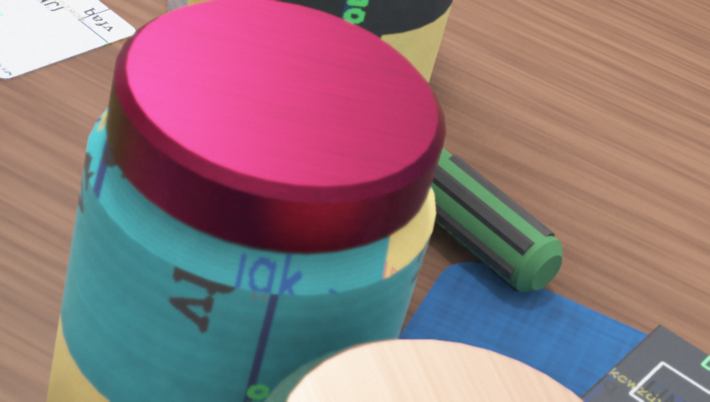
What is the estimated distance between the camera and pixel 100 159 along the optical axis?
1.040 feet

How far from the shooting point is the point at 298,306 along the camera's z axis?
30.5 cm

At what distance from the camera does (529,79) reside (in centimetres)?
59.9

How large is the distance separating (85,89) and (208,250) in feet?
0.81

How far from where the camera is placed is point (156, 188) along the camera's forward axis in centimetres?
30.1

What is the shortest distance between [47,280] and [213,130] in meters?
0.18

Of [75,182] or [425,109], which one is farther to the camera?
[75,182]

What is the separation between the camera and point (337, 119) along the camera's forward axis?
1.019ft

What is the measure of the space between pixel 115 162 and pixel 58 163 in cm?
20.5

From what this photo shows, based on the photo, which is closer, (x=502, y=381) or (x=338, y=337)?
(x=502, y=381)

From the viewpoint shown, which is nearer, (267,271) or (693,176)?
(267,271)

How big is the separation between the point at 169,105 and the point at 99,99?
9.42 inches

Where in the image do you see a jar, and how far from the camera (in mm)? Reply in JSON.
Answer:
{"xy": [244, 205], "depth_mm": 294}

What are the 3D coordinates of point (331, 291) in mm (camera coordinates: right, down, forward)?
(-4, 15, 305)

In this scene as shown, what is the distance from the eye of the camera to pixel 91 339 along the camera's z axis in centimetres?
32.5

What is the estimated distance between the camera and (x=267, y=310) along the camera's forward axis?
30.4 centimetres

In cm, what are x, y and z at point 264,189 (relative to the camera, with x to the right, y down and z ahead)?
(-1.5, -0.2, 29.3)

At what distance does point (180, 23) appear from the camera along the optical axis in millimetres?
323
